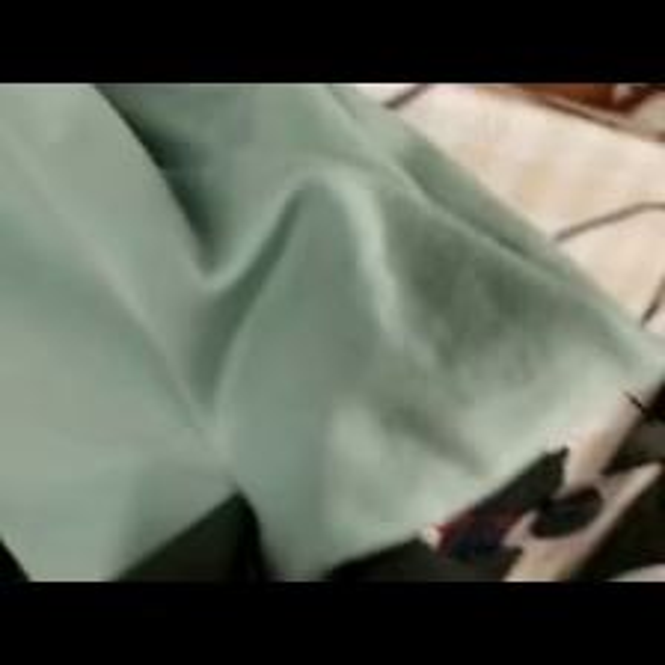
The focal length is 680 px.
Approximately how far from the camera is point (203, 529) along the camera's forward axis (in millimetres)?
155
